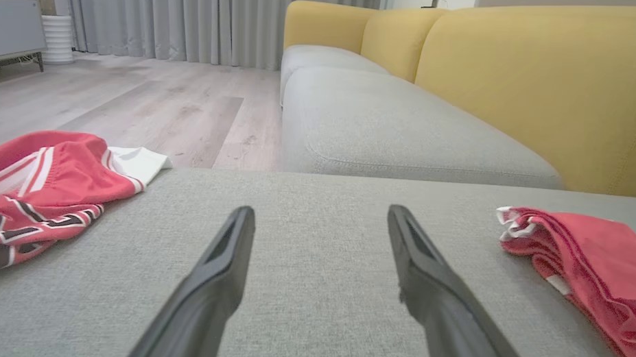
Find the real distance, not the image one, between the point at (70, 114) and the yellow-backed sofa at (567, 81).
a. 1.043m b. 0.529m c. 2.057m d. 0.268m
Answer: c
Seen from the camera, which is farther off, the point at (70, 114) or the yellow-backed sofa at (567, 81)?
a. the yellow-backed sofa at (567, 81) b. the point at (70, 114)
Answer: b
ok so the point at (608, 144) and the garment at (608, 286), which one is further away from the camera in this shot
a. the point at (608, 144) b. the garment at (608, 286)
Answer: a
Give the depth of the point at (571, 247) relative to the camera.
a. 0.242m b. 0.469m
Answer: a
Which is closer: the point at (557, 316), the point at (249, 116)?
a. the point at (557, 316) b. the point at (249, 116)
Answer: a
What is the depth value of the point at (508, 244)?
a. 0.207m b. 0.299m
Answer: b
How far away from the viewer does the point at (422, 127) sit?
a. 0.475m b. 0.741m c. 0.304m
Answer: b
